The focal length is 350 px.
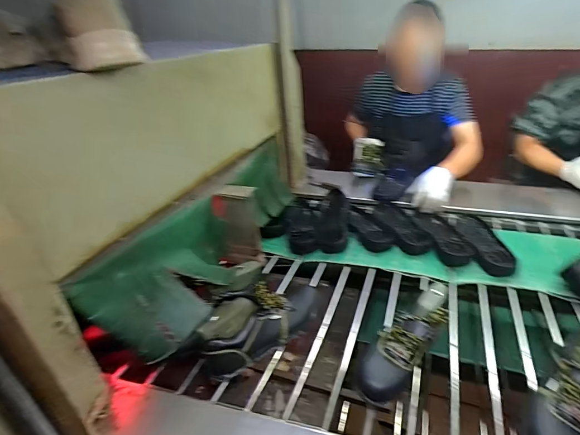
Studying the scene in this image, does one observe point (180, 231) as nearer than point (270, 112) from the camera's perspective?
Yes

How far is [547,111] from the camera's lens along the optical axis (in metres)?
1.258

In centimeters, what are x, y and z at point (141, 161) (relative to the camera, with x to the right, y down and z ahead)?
(-27.5, -10.6, 71.4)

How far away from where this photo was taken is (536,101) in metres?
1.270

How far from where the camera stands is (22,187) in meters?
0.505

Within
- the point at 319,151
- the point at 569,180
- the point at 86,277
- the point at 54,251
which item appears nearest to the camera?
the point at 54,251

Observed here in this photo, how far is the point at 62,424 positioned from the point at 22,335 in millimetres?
146

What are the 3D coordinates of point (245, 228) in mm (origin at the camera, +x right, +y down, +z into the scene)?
(-102, 28, 887)

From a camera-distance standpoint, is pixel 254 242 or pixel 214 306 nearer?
pixel 214 306

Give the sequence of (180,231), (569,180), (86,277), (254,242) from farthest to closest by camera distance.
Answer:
1. (569,180)
2. (254,242)
3. (180,231)
4. (86,277)

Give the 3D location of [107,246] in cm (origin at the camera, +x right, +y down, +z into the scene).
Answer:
(-29.6, 4.9, 62.8)

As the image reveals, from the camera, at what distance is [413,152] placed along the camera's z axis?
1.428 meters

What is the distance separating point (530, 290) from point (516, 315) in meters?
0.106

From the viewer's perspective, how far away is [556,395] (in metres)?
0.504

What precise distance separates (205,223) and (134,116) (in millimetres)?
268

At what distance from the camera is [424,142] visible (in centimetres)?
139.0

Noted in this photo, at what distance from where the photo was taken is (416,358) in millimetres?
616

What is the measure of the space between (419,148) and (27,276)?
131.6cm

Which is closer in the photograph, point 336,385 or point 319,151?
point 336,385

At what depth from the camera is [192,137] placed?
2.640 feet

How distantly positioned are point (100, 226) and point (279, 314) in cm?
35.5

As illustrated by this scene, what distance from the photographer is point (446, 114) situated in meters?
1.300

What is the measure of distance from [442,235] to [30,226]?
89.5cm
